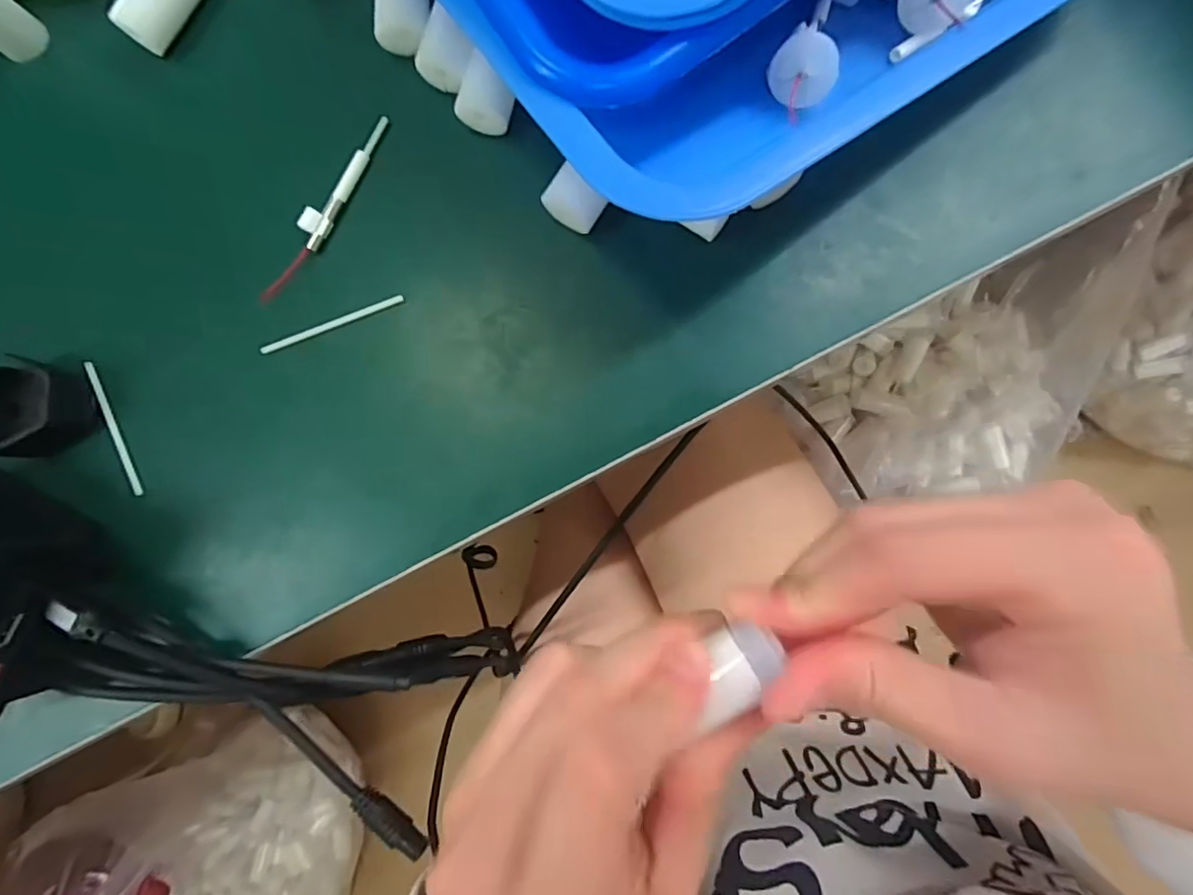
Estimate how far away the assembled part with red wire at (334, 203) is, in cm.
22.8
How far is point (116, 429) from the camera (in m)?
0.228
